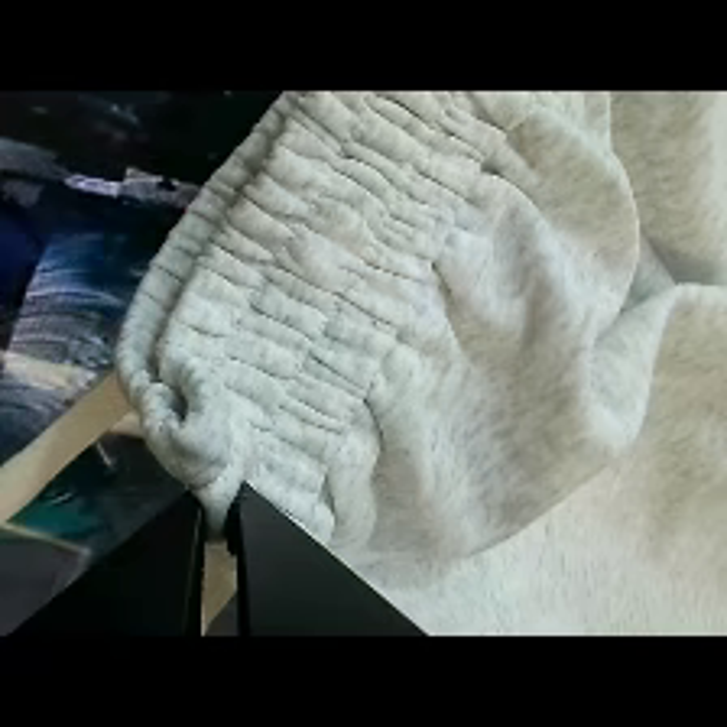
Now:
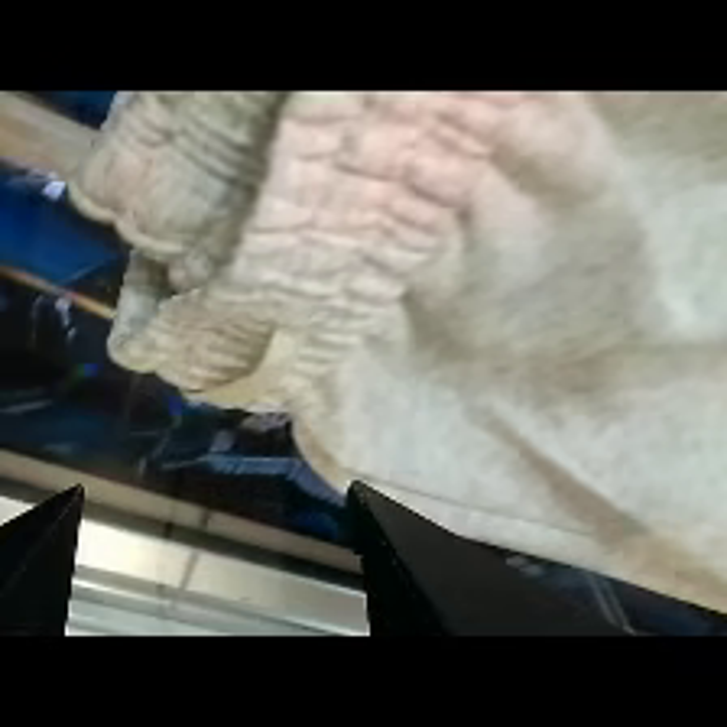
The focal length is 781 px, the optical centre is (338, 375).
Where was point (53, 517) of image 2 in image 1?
on the gripper
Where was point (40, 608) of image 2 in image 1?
on the gripper
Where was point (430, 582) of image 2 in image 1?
on the gripper
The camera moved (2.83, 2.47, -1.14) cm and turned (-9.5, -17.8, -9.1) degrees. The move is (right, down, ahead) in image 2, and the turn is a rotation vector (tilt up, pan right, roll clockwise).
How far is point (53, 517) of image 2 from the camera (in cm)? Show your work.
In image 1: it moves with the camera, so can't triangulate
Depth ≈ 14.0 cm
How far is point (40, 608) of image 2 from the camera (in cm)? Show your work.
In image 1: it moves with the camera, so can't triangulate
Depth ≈ 13.3 cm
